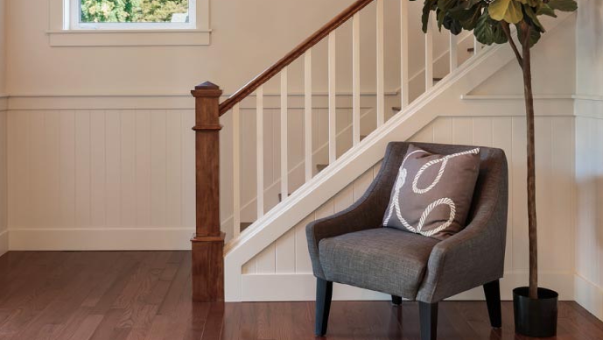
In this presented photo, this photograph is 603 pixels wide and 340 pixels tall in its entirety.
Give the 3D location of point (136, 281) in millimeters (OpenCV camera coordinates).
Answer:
(-952, 642, 4827)

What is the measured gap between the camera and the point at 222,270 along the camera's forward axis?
4.39m

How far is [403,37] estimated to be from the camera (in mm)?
4234

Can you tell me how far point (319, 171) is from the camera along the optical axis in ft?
16.1

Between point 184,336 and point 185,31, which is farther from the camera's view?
point 185,31

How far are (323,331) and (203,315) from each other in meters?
0.65

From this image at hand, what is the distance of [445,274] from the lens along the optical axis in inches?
136

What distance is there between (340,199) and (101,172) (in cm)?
206

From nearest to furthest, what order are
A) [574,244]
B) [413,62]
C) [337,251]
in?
1. [337,251]
2. [574,244]
3. [413,62]

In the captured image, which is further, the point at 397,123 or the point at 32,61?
the point at 32,61

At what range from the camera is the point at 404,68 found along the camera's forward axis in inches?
171

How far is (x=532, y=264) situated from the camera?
386 centimetres

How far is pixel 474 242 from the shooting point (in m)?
3.63

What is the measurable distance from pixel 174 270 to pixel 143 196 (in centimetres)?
79

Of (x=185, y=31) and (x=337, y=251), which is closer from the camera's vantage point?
(x=337, y=251)

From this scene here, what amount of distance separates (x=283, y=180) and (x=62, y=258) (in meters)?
1.87

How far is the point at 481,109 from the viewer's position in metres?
4.40

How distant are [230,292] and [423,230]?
1.16 meters

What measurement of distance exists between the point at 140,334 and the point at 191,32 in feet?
8.10

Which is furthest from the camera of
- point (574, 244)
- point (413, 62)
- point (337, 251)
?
point (413, 62)

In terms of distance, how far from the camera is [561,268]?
14.6 feet

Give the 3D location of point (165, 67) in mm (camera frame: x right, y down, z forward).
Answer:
(-931, -705, 5666)

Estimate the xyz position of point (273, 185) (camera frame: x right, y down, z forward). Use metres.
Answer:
(-0.18, 0.10, 5.36)
